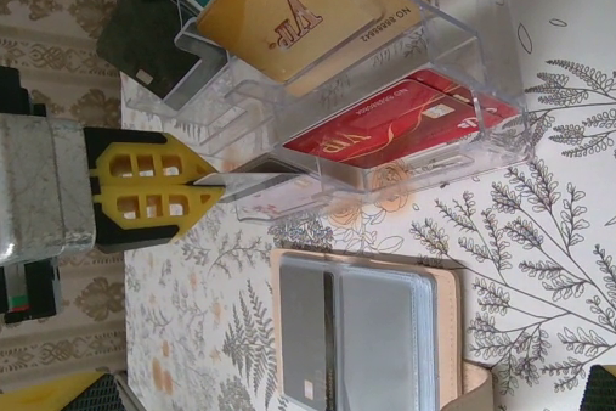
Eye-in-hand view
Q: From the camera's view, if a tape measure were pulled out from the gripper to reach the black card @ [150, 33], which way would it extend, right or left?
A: Left.
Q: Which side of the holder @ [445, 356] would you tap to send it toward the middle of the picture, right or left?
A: Right.
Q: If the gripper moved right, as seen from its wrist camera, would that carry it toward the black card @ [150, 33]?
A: No.
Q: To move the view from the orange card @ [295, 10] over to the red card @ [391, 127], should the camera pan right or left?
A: Right.
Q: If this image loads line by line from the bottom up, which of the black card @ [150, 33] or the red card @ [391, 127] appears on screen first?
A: The red card.
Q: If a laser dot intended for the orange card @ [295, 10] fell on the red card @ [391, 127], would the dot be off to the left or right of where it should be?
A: Right.
